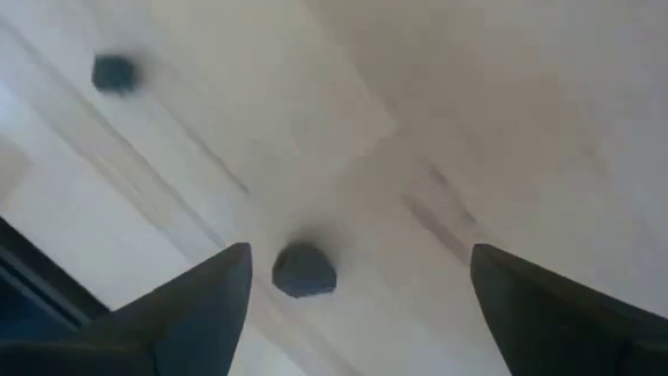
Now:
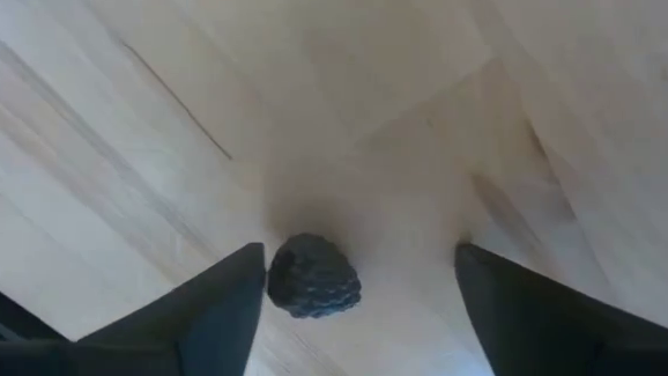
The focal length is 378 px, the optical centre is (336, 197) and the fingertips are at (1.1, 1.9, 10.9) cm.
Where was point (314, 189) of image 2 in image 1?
[305, 211]
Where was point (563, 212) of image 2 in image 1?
[466, 217]
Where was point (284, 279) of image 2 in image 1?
[282, 271]
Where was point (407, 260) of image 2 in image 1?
[370, 256]
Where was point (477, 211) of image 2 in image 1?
[410, 220]
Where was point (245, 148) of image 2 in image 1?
[261, 189]
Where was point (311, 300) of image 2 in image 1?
[300, 285]
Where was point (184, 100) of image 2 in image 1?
[224, 163]
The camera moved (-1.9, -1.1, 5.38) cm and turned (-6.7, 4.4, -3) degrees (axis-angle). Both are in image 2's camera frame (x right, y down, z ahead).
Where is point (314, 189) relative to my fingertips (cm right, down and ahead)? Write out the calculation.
Match in image 1: (305, 211)
Lens distortion: small
Corrected for the turn = (305, 211) rotated by (6.7, -4.4, 3) degrees = (276, 164)
Parallax in x = 276 − 314 = -38 px
Pixels from centre = 276 − 336 = -60 px
Depth = (focal length × move right − pixels from centre × move ahead) / parallax = (378 × (-1.9) − (-60) × 5.38) / (-38) = (-718.2 − (-322.8)) / (-38) = -395.4 / (-38) = 10.4 cm
Right of the camera = (x − centre x) × depth / focal length = (314 − 336) × 10.4 / 378 = -0.6 cm
Down from the camera = (y − centre y) × depth / focal length = (189 − 197) × 10.4 / 378 = -0.2 cm
Offset = (right, down, depth) − fingertips = (-0.6, -0.2, 10.4) − (1.1, 1.9, 10.9) = (-1.7, -2.1, -0.5) cm
Between the fingers? no
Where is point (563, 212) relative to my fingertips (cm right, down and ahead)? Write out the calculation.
Match in image 1: (466, 217)
Lens distortion: small
Corrected for the turn = (466, 217) rotated by (6.7, -4.4, 3) degrees = (434, 179)
Parallax in x = 434 − 563 = -129 px
Pixels from centre = 434 − 336 = 98 px
Depth = (focal length × move right − pixels from centre × move ahead) / parallax = (378 × (-1.9) − 98 × 5.38) / (-129) = (-718.2 − 527.24) / (-129) = -1245.44 / (-129) = 9.7 cm
Right of the camera = (x − centre x) × depth / focal length = (563 − 336) × 9.7 / 378 = 5.8 cm
Down from the camera = (y − centre y) × depth / focal length = (212 − 197) × 9.7 / 378 = 0.4 cm
Offset = (right, down, depth) − fingertips = (5.8, 0.4, 9.7) − (1.1, 1.9, 10.9) = (4.7, -1.5, -1.2) cm
Between the fingers? no
